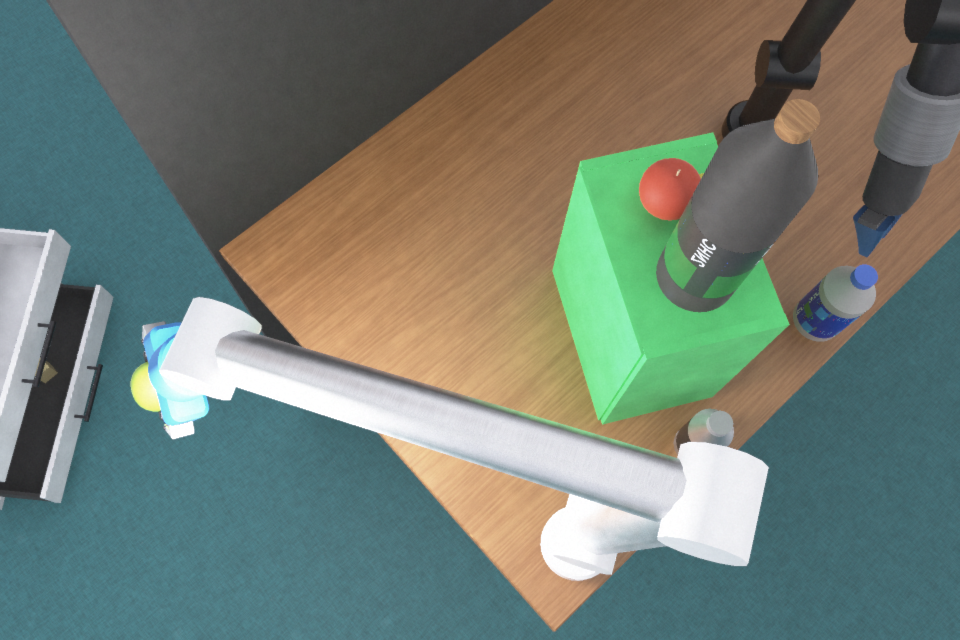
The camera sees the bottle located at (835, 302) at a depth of 1.15 m.
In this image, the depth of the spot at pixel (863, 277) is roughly 1.11 m.
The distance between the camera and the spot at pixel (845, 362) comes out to 2.23 m.
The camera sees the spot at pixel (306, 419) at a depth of 2.14 m.
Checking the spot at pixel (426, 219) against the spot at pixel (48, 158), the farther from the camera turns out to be the spot at pixel (48, 158).
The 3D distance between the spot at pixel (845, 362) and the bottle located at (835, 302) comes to 1.18 m.
